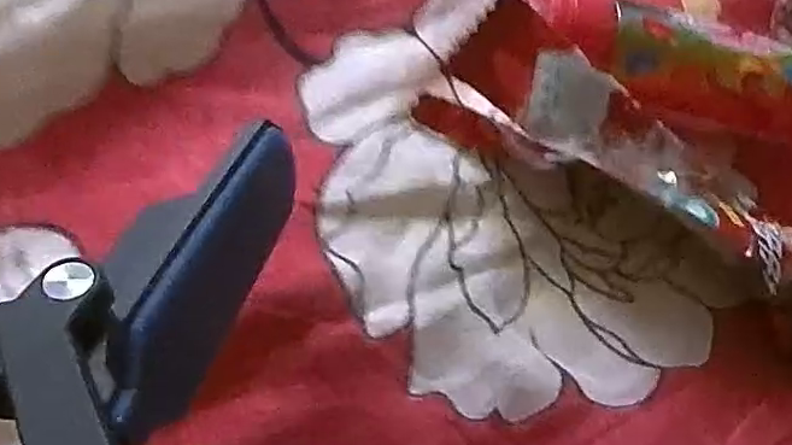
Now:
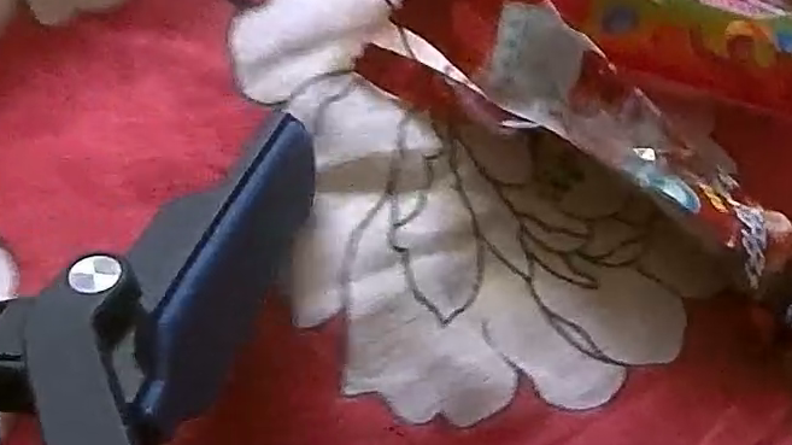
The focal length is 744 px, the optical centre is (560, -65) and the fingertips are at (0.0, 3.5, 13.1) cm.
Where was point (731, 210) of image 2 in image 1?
[748, 225]
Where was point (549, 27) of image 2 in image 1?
[578, 71]
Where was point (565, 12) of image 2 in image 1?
[593, 58]
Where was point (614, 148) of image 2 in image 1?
[640, 174]
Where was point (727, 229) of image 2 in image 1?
[744, 242]
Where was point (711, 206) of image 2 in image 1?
[729, 222]
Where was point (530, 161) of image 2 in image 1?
[567, 190]
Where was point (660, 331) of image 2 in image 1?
[689, 337]
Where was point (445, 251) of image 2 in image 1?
[495, 269]
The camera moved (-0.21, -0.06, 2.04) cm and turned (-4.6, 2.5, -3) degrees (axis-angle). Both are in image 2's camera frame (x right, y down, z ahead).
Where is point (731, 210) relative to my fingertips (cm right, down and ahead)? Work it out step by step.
Same point in image 1: (748, 225)
Lens distortion: too large to triangulate
Depth: about 13.1 cm
Right of the camera: about 3.2 cm
Down from the camera: about 5.2 cm
Offset = (right, down, depth) - fingertips = (3.2, 5.2, 13.1) - (0.0, 3.5, 13.1) = (3.2, 1.7, 0.0) cm
Would closing now pinch that exact spot? maybe
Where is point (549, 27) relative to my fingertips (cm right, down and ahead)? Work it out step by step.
Same point in image 1: (578, 71)
Lens distortion: too large to triangulate
Depth: about 13.2 cm
Right of the camera = (x - centre x) * depth / focal length = (549 - 560) * 13.2 / 744 = -0.2 cm
Down from the camera = (y - centre y) * depth / focal length = (27 - (-65)) * 13.2 / 744 = 1.6 cm
Offset = (right, down, depth) - fingertips = (-0.2, 1.6, 13.2) - (0.0, 3.5, 13.1) = (-0.2, -1.9, 0.1) cm
Would closing now pinch that exact spot? maybe
